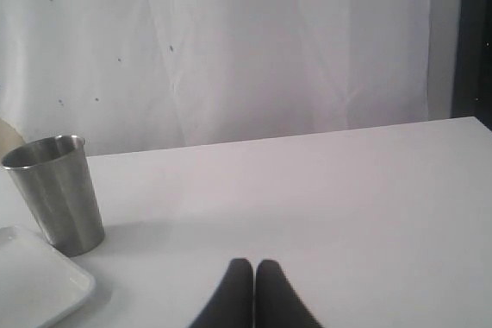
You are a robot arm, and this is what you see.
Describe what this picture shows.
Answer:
A mostly empty white table has a metal cup and part of a white tray at its left side, with a pale curtain-like backdrop behind and dark gripper tips at the bottom edge.
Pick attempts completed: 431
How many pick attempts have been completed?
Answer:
431 pick attempts
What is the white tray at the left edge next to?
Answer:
A metal cup
How far does the hand have to reach forward to get level with the steel tumbler at (57, 195)?
Answer:
329 mm
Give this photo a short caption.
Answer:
Metal cup on a white table
What's the left-right separation from the fingertips to the steel tumbler at (57, 195)?
Answer:
Left: 202 mm
